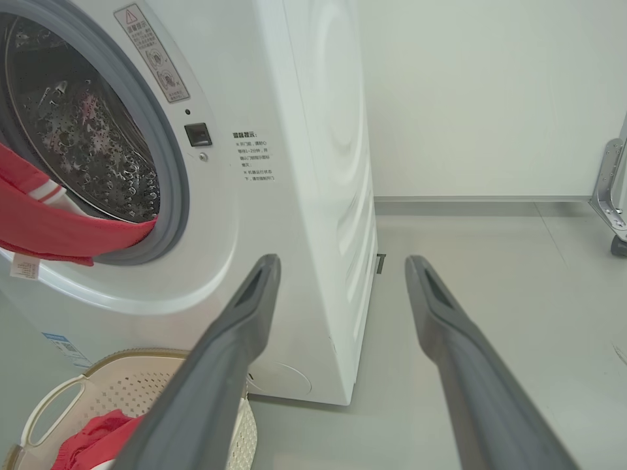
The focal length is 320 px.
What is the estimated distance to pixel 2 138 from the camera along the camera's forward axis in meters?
0.447

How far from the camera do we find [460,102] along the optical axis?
0.780 m

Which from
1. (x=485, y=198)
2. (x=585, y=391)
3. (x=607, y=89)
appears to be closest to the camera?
(x=585, y=391)

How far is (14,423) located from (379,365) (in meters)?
0.742

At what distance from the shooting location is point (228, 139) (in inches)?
11.48

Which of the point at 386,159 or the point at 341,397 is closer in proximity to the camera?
the point at 341,397

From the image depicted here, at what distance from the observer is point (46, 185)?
287 mm

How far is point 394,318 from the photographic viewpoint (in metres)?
0.688

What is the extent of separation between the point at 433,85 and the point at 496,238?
436 mm

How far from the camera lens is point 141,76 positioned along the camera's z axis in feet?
1.005

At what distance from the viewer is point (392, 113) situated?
834 mm

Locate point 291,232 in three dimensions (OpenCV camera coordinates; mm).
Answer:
(-25, -3, 332)

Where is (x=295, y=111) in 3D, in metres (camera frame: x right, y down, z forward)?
(-0.018, -0.112, 0.298)

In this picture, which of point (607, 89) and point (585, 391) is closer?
point (585, 391)

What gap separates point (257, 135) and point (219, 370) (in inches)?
9.74

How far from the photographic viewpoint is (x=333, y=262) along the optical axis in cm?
42.3

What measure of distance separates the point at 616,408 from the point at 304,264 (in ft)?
1.822

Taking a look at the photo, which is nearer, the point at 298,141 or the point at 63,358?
the point at 298,141

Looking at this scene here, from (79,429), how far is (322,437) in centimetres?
38.1

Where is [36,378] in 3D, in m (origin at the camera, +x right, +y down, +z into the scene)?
(-0.633, 0.326, 0.706)

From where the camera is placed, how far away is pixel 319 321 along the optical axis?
402 mm

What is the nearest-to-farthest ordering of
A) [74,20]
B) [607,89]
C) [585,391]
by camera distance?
[74,20] → [585,391] → [607,89]

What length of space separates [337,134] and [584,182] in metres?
0.766
